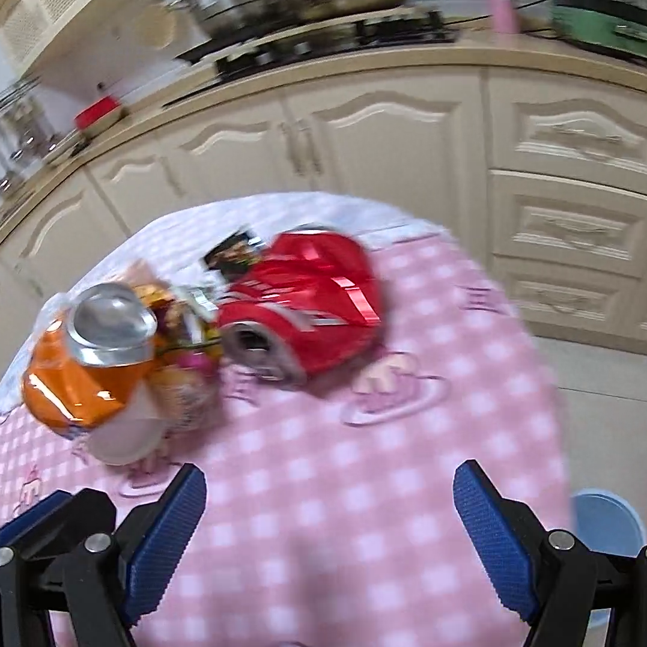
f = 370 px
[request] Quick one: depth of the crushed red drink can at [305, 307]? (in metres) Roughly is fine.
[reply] 0.19 metres.
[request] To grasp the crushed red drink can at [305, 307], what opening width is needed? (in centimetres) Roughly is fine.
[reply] 9 centimetres.
